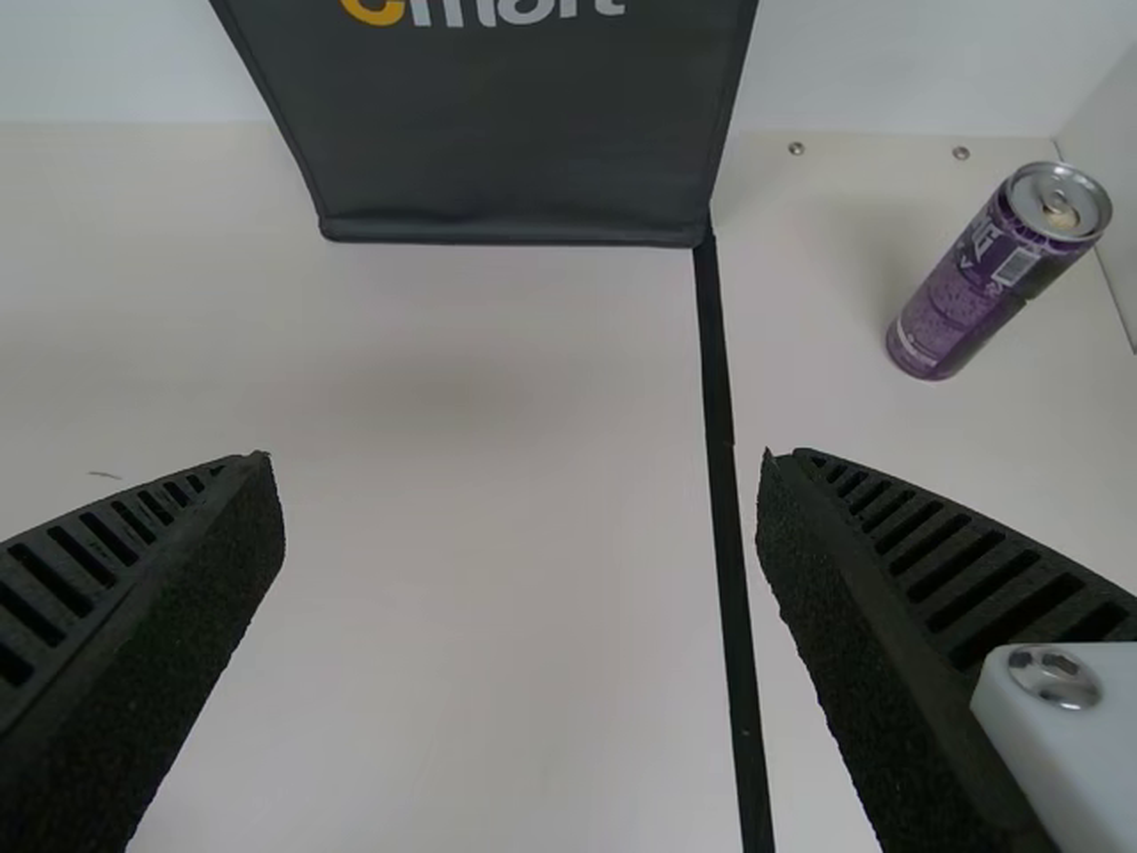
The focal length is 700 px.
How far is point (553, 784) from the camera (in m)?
0.384
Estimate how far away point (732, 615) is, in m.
0.424
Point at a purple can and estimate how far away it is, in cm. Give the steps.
Pixel: (988, 279)
Endpoints: (890, 356), (1090, 177)
Span in pixels = √((1090 - 890)² + (356 - 177)²) = 268 px
Real span ≈ 15.6 cm
Distance from the camera = focal length × real span / span in pixels = 700 × 15.6 / 268 = 40.7 cm
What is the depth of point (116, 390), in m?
0.484
